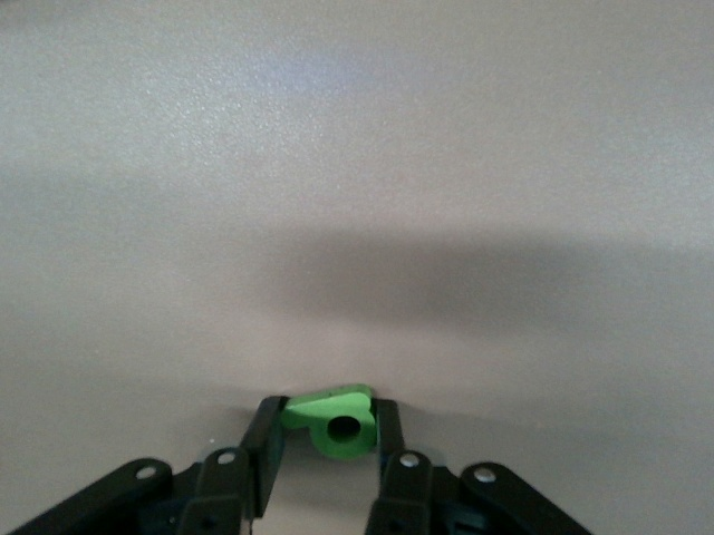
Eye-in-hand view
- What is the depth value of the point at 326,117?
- 14.2 cm
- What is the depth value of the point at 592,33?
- 13.5 cm
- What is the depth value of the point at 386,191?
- 14.5 cm
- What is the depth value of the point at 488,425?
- 15.7 cm
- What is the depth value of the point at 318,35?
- 13.8 cm
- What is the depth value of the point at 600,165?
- 14.1 cm
